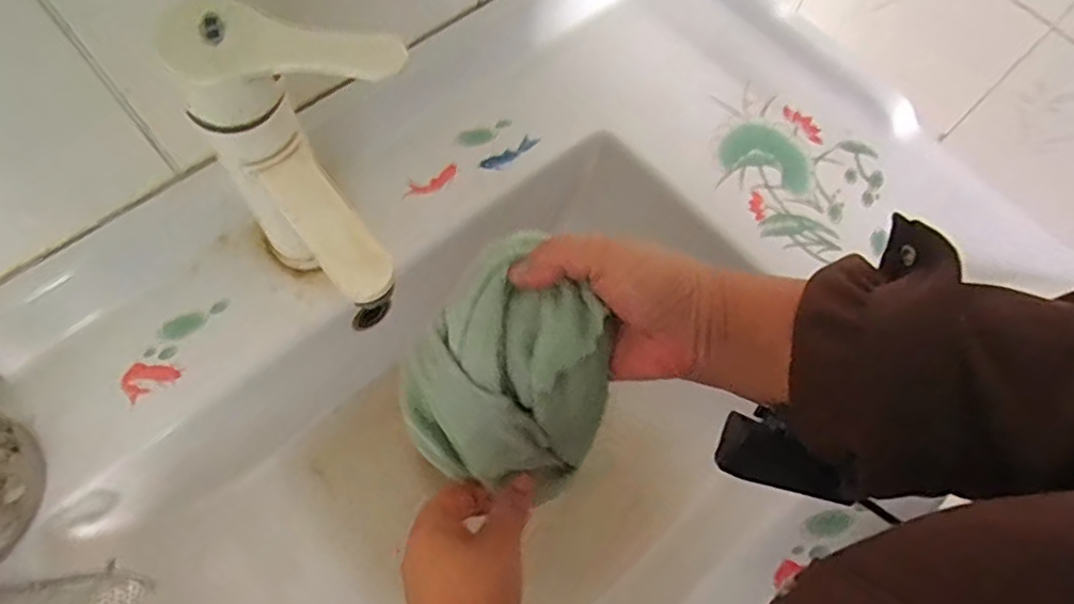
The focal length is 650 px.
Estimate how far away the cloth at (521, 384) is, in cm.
36.5
